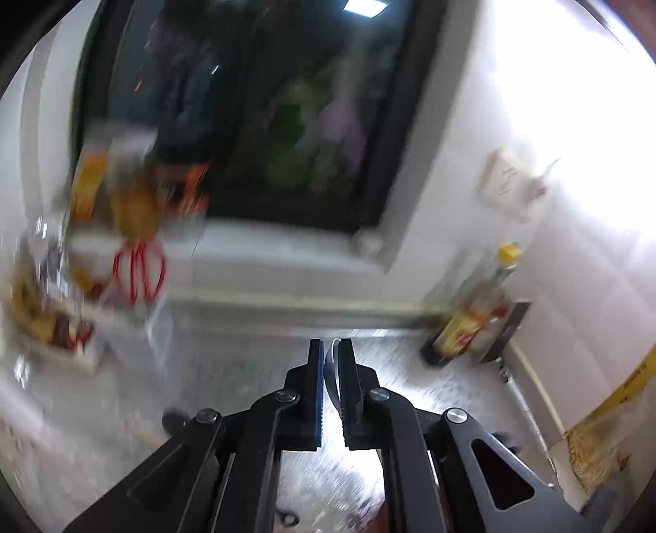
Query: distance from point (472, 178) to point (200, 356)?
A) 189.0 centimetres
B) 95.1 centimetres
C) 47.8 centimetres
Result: C
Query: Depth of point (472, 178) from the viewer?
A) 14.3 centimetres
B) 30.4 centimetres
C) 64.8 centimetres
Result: B
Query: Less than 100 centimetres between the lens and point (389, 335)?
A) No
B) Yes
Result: B
